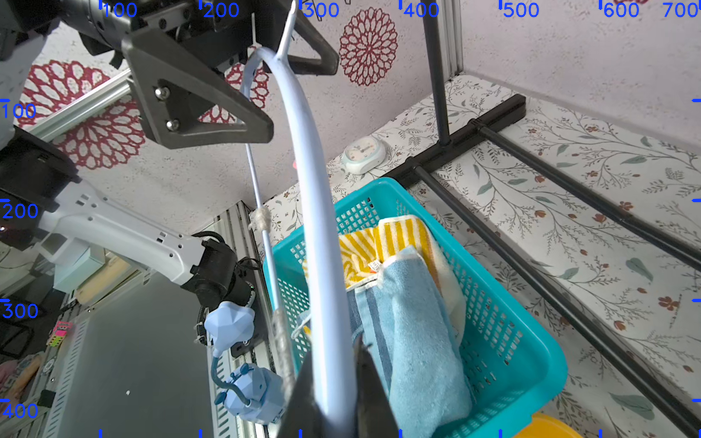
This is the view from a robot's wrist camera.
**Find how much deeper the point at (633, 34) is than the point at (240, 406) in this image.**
~0.096 m

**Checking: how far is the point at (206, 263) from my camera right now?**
~0.463 m

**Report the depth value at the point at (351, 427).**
~0.070 m

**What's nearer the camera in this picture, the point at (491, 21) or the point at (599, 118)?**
The point at (599, 118)

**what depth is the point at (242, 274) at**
~0.618 m

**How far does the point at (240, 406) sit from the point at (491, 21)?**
~0.877 m

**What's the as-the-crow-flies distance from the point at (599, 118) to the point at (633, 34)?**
~0.138 m

